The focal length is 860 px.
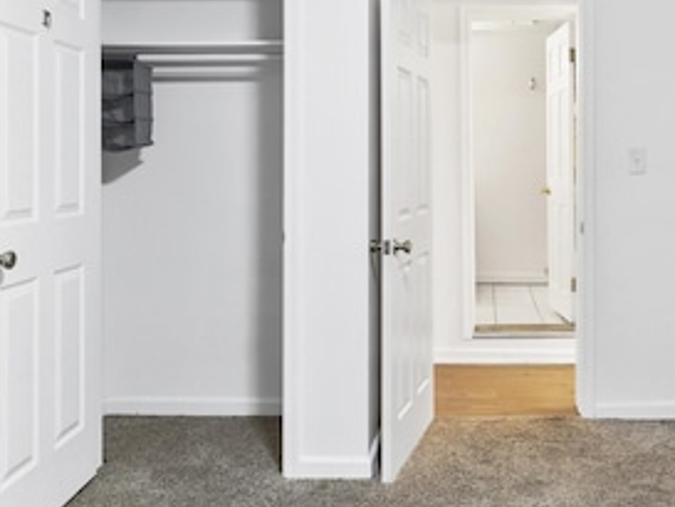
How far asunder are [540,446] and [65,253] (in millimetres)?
1942

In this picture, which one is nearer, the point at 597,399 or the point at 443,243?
the point at 597,399

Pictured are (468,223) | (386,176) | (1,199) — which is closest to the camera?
(1,199)

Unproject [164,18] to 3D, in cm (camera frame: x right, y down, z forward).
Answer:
(-76, -107, 400)

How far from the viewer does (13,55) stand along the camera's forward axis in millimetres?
2642

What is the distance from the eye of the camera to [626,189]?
380cm

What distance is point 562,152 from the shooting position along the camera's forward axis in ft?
18.2

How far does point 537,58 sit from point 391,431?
4.93m

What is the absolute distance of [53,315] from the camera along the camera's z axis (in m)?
2.95

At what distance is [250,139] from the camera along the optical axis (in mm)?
4055

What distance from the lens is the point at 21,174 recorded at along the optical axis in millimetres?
2719

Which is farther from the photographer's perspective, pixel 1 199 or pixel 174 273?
pixel 174 273

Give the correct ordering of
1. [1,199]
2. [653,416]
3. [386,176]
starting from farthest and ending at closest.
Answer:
[653,416] > [386,176] > [1,199]

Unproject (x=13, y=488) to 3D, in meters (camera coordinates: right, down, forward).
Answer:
(-0.90, 0.66, 2.75)

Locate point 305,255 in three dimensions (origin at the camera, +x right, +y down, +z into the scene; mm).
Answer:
(-106, 3, 3272)

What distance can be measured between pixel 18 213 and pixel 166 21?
1596 millimetres

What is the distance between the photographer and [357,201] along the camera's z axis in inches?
127

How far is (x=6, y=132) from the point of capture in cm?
261

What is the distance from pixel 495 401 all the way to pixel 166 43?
7.43 feet

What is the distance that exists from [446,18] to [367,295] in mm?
2219

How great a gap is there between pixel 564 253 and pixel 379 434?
271cm

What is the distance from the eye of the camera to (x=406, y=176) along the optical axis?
337cm
